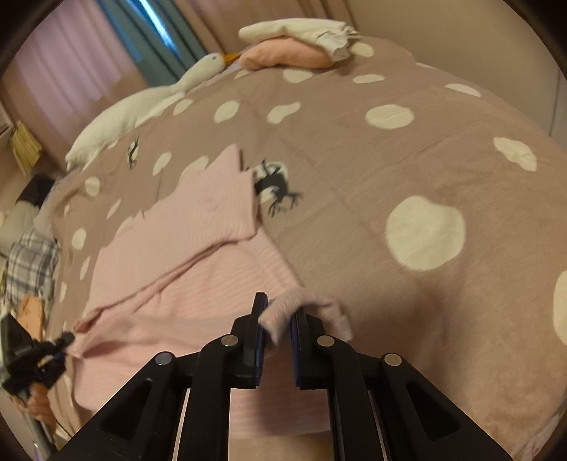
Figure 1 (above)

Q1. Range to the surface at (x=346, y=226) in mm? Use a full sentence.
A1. From the lens, the surface at (x=346, y=226) is about 176 mm away.

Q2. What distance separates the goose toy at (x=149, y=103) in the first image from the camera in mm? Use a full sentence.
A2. The depth of the goose toy at (x=149, y=103) in the first image is 595 mm.

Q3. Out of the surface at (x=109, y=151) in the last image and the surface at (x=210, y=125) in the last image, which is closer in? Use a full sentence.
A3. The surface at (x=109, y=151) in the last image and the surface at (x=210, y=125) in the last image differ in depth, and the closer of them is the surface at (x=210, y=125) in the last image.

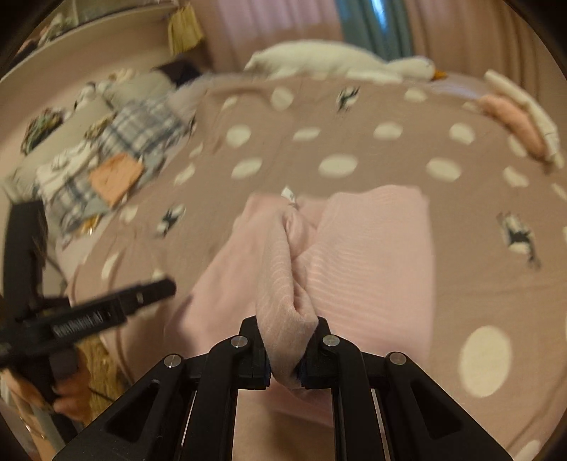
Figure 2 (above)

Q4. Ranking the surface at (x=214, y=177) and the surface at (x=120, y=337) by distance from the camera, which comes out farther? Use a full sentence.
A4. Ranking the surface at (x=214, y=177) and the surface at (x=120, y=337) by depth, the farther comes out as the surface at (x=214, y=177).

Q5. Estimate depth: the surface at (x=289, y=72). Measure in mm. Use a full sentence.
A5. Relative to the camera, the surface at (x=289, y=72) sits at a depth of 588 mm.

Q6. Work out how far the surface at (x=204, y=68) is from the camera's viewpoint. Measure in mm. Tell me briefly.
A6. The surface at (x=204, y=68) sits 1235 mm from the camera.

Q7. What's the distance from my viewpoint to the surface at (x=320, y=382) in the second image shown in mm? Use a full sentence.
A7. The distance between the camera and the surface at (x=320, y=382) in the second image shown comes out to 67 mm.

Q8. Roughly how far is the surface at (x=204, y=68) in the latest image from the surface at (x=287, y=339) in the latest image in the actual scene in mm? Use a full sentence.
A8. The Euclidean distance from the surface at (x=204, y=68) in the latest image to the surface at (x=287, y=339) in the latest image measures 1935 mm.

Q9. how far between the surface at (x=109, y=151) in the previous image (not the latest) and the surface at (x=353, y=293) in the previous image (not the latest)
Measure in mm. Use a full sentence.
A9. Measured point to point, the surface at (x=109, y=151) in the previous image (not the latest) and the surface at (x=353, y=293) in the previous image (not the latest) are 819 mm apart.

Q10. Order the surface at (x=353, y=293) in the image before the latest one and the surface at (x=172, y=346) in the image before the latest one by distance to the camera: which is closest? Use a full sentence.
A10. Of the surface at (x=353, y=293) in the image before the latest one and the surface at (x=172, y=346) in the image before the latest one, the one in front from the camera's view is the surface at (x=353, y=293) in the image before the latest one.

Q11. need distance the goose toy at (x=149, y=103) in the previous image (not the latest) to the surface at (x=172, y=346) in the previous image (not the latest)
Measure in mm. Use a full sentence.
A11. The estimated distance from the surface at (x=172, y=346) in the previous image (not the latest) to the goose toy at (x=149, y=103) in the previous image (not the latest) is 867 mm.

